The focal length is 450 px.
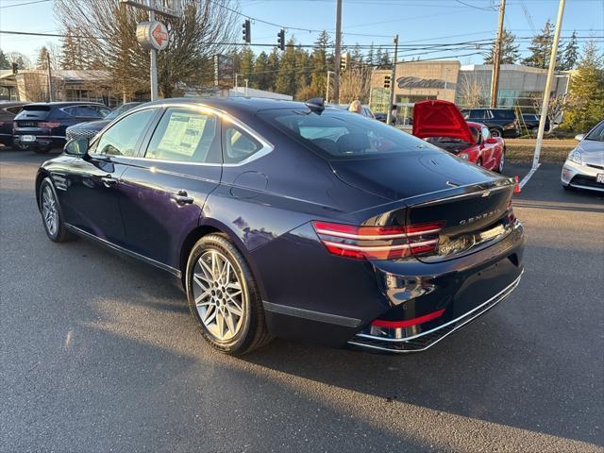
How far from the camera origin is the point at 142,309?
3.59 m

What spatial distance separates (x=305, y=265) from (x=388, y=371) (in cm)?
100

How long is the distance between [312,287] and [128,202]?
194 cm

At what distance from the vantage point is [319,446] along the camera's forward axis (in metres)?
2.17

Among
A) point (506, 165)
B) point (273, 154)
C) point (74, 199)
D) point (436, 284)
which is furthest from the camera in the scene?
point (506, 165)

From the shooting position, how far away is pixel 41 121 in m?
13.3

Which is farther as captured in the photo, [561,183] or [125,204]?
[561,183]

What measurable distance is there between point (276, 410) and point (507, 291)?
1.61 m

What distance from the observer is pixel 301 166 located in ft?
8.34

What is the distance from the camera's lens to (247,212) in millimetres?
2600

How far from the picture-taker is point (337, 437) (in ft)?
7.32

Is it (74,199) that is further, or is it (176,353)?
(74,199)

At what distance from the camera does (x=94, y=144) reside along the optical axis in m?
4.29

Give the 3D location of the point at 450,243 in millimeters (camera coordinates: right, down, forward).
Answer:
(798, 94, 2404)

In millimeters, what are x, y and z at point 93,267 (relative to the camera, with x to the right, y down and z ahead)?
(-2057, 406, 4426)

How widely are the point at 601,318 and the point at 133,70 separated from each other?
21.6 m

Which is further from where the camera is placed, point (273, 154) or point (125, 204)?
point (125, 204)

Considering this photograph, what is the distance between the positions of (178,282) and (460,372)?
2.00 meters

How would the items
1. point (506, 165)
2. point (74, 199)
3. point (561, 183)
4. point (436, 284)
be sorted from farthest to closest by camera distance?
point (506, 165) → point (561, 183) → point (74, 199) → point (436, 284)

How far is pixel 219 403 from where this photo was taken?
247 cm

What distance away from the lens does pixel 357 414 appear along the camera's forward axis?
2402mm

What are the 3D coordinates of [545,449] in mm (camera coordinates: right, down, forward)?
(1178, 1078, 2162)

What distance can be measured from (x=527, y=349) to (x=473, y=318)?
0.80 m
